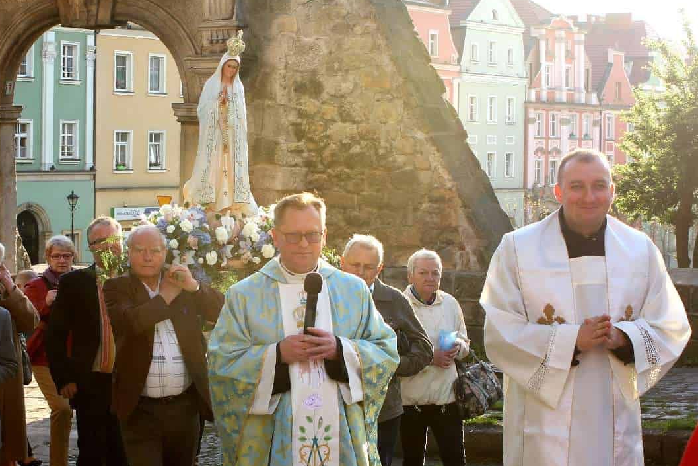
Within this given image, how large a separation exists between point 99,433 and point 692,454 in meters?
5.35

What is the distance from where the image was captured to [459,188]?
12799mm

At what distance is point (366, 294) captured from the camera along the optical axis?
5.64 metres

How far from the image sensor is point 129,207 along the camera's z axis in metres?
50.7

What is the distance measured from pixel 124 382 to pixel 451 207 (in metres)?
6.49

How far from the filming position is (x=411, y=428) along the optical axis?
7821 millimetres

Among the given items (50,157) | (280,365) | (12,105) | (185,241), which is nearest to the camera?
(280,365)

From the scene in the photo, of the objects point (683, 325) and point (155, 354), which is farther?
point (155, 354)

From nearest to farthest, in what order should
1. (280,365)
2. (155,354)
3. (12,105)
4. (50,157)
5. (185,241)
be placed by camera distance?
(280,365)
(155,354)
(185,241)
(12,105)
(50,157)

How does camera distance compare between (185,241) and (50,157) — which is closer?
(185,241)

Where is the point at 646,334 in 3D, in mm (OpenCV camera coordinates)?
(1081, 366, 5358)

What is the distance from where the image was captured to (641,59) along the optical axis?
79.6 m

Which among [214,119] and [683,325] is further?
[214,119]

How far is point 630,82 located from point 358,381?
75.4m

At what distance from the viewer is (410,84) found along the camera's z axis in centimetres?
1295

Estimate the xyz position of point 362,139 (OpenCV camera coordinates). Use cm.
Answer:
(13, -84, 1317)

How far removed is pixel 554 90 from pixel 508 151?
483cm

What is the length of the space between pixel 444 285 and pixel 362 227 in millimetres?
1075

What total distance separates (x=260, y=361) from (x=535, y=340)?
1019 mm

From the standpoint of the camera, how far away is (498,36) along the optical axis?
66.9m

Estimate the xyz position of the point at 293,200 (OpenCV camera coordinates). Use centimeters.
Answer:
(-21, -12, 550)

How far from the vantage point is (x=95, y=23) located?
13761mm

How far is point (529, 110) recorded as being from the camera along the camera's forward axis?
6996 centimetres
